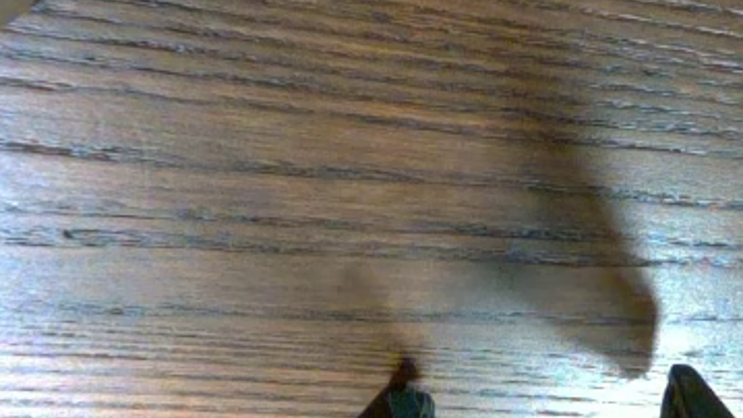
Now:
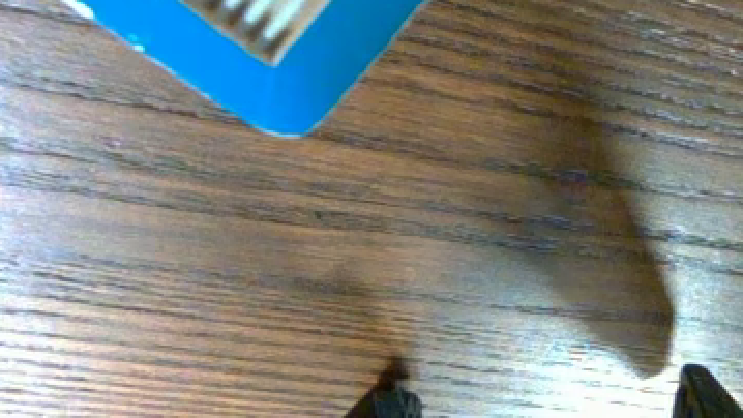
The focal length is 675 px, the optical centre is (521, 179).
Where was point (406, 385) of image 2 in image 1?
on the gripper
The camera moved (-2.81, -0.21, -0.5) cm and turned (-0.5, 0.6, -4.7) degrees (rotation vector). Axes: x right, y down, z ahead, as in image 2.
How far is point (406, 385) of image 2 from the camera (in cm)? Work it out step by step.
In image 1: it moves with the camera, so can't triangulate
Depth ≈ 9.6 cm
